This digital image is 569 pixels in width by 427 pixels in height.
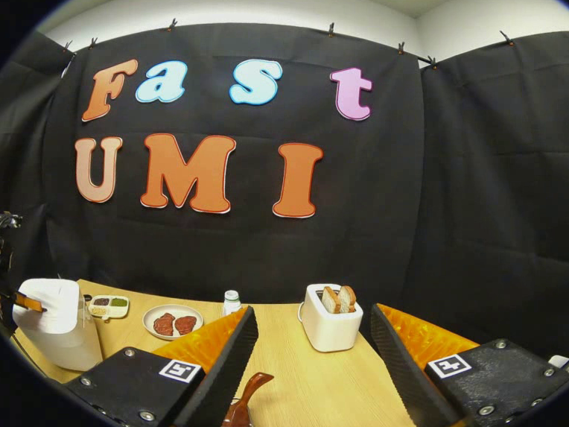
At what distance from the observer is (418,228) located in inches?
34.87

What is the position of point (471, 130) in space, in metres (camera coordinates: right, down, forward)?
(0.725, -0.364, 0.659)

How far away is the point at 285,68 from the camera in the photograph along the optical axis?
76.7cm

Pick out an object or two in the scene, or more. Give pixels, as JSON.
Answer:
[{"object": "spoon", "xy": [242, 400]}]

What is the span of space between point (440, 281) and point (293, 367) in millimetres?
636

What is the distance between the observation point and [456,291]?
649mm

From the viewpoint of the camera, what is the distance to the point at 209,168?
2.624 ft

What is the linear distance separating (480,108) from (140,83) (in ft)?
4.616

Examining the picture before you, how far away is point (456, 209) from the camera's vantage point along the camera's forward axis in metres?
0.717

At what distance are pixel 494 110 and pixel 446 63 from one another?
1.512 ft

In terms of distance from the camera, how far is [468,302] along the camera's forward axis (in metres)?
0.584

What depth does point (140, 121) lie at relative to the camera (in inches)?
29.36

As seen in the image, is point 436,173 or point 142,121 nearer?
point 142,121

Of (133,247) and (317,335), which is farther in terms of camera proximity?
(133,247)

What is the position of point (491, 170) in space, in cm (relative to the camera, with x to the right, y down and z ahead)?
(72.0, -16.4, 58.1)

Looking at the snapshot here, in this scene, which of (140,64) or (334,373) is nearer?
(334,373)

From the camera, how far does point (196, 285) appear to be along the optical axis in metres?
0.867

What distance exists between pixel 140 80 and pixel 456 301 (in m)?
1.590
